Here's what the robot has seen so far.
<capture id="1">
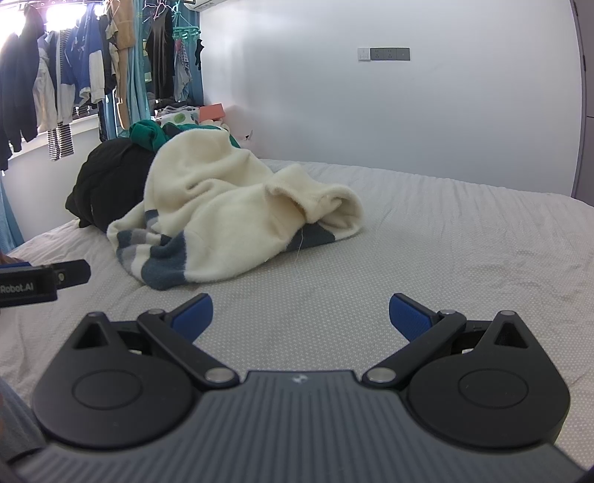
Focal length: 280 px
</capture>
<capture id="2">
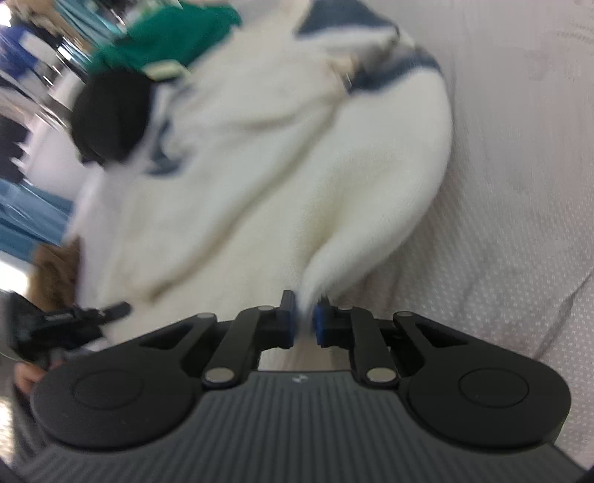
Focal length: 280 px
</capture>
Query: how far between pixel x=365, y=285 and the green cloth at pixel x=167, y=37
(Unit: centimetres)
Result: 68.6
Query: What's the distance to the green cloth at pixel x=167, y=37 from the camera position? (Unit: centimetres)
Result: 47.2
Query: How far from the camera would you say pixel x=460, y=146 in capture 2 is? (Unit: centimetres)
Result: 17.9
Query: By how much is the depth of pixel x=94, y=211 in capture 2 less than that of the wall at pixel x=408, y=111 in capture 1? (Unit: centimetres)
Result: 85.9
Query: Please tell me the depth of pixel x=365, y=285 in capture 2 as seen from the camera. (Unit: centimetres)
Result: 17.9
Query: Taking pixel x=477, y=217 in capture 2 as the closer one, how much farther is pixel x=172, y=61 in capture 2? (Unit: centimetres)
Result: 33.8
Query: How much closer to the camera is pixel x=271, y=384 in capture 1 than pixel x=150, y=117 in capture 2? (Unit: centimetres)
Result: 48.2
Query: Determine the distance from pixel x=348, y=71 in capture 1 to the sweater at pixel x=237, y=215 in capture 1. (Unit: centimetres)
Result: 154.9
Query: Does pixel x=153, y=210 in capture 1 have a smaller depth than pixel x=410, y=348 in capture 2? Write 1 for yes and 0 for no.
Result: 0
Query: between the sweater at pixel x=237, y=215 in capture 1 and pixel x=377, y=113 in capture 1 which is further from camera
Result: pixel x=377, y=113 in capture 1
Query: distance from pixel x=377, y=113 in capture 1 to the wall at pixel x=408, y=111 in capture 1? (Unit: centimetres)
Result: 20.0
